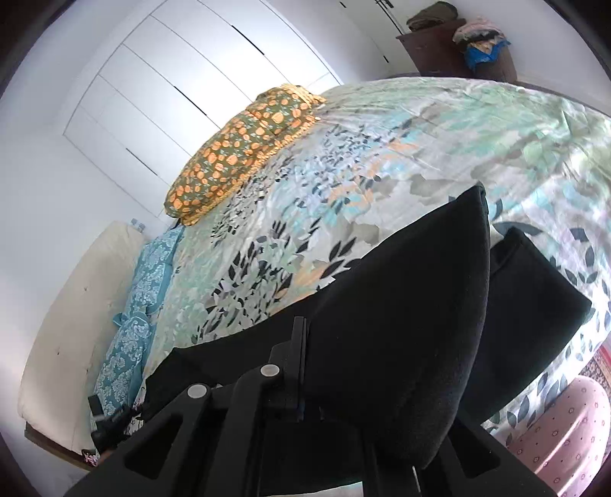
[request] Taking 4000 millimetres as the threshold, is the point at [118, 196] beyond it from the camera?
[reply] no
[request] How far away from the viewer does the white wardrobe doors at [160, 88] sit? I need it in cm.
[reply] 137.6 centimetres
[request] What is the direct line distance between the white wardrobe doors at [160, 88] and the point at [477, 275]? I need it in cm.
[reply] 251.9 centimetres
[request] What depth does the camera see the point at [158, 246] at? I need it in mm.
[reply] 1221 millimetres
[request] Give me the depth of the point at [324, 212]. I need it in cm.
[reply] 46.0 centimetres
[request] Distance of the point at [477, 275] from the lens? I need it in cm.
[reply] 8.7 centimetres
